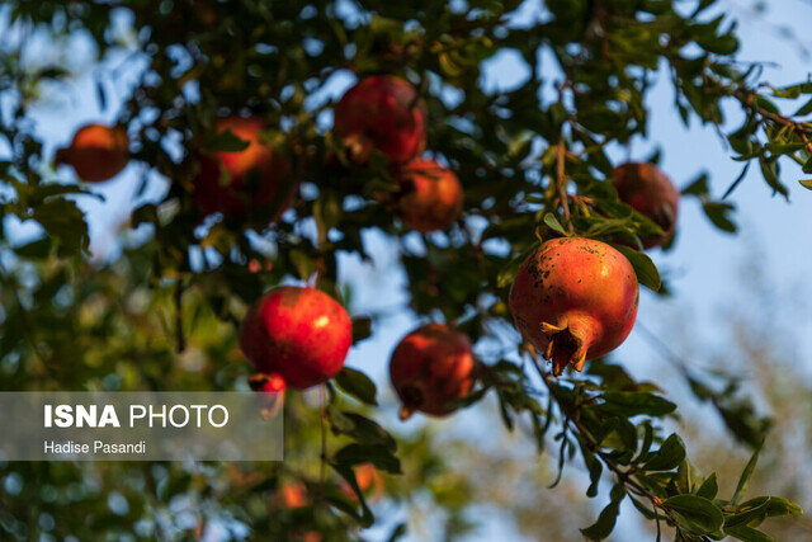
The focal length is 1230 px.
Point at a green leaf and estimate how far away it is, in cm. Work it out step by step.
Position in the image: (636, 404)
Edges: (604, 403), (675, 406)
Apparent span = sqrt((675 - 604)^2 + (406 - 403)^2) = 71 px
Physical span ≈ 5.0 cm
Depth = focal length * physical span / apparent span = 1230 * 5.0 / 71 = 86.6 cm
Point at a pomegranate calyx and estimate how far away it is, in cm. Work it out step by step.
Position in the image: (566, 345)
Edges: (560, 324), (575, 370)
Apparent span = sqrt((575 - 560)^2 + (370 - 324)^2) = 48 px
Physical span ≈ 3.0 cm
Depth = focal length * physical span / apparent span = 1230 * 3.0 / 48 = 76.9 cm
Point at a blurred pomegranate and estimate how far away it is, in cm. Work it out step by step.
Position in the image: (244, 175)
Edges: (193, 202), (283, 156)
Apparent span = sqrt((283 - 193)^2 + (202 - 156)^2) = 101 px
Physical span ≈ 8.7 cm
Depth = focal length * physical span / apparent span = 1230 * 8.7 / 101 = 106.0 cm
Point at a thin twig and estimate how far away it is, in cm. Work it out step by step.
Position in the image: (322, 441)
Edges: (321, 495), (324, 385)
Apparent span = sqrt((324 - 321)^2 + (495 - 385)^2) = 110 px
Physical span ≈ 9.6 cm
Depth = focal length * physical span / apparent span = 1230 * 9.6 / 110 = 107.3 cm
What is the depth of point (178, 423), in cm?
136.2
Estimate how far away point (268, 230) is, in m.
1.062
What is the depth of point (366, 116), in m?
1.034
